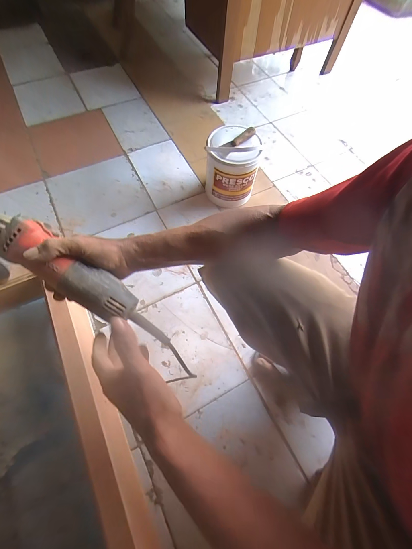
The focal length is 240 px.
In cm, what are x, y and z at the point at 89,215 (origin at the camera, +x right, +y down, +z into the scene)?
(-39.4, -19.8, 82.4)

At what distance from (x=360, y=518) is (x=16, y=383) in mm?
655

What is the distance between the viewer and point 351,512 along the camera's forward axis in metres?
0.305

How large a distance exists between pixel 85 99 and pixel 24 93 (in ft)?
0.814

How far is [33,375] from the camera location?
0.548m

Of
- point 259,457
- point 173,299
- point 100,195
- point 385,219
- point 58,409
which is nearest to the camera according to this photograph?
point 385,219

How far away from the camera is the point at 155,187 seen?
0.891m

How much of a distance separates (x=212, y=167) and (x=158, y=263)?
0.496 m

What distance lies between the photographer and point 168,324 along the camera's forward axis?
70.5cm

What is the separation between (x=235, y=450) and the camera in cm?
58.5

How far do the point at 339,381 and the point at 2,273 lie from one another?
0.529 metres

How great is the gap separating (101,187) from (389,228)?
0.887 m

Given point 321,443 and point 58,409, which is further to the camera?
point 321,443

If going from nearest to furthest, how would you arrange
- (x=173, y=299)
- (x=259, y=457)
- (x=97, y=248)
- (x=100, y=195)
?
(x=97, y=248) < (x=259, y=457) < (x=173, y=299) < (x=100, y=195)

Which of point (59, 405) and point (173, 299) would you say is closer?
point (59, 405)

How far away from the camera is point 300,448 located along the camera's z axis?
600 mm

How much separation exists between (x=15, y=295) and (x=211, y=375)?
1.766 feet

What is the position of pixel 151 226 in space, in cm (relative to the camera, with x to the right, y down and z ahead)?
(-18.7, -16.6, 83.8)

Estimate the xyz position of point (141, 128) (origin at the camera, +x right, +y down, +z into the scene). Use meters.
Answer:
(-0.262, -0.594, 0.994)

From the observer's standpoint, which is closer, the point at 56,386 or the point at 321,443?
the point at 56,386

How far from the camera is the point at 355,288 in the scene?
78.8cm

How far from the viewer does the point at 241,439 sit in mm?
598

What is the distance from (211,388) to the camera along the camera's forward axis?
0.638 meters
